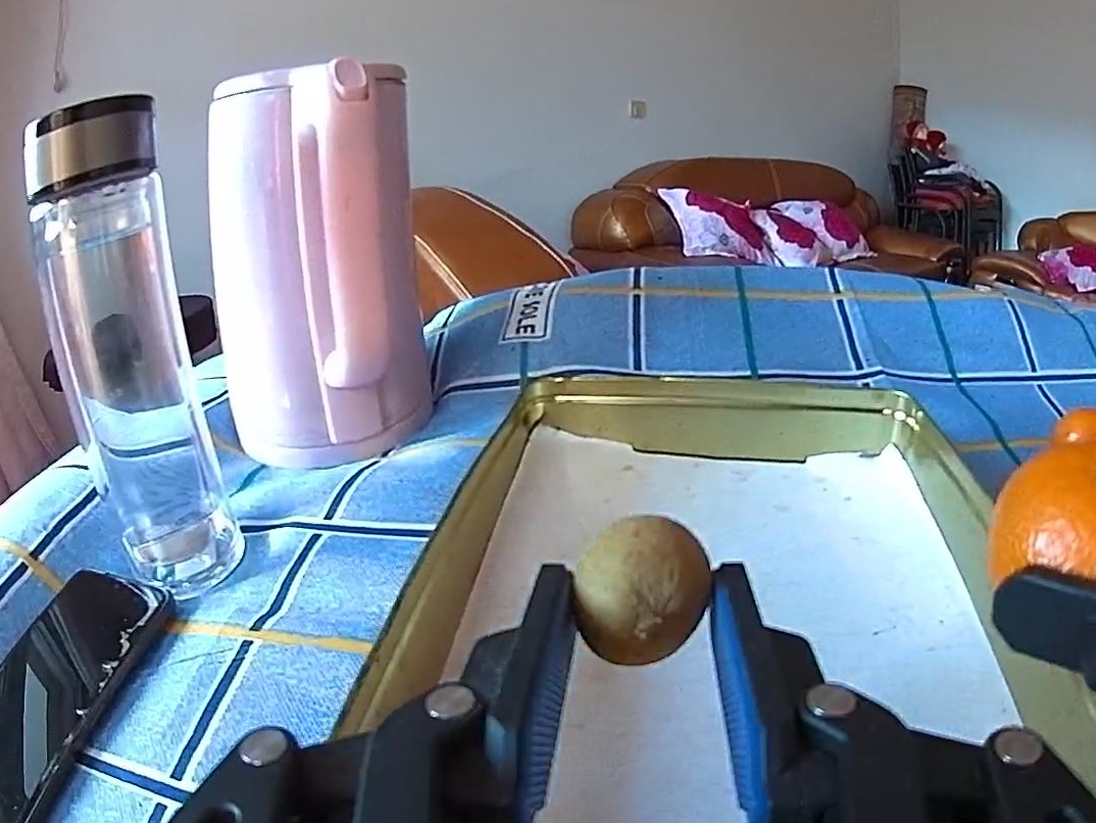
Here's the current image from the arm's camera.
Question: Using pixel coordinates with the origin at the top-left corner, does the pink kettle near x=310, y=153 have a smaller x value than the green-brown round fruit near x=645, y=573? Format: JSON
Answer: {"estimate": "yes"}

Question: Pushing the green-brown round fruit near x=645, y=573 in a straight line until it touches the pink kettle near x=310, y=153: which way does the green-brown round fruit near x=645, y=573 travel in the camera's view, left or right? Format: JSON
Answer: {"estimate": "left"}

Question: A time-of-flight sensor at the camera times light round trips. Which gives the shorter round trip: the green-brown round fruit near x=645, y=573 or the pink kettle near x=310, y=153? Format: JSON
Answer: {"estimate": "the green-brown round fruit"}

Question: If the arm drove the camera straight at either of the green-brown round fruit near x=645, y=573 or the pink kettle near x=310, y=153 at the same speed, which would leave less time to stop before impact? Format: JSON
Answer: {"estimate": "the green-brown round fruit"}

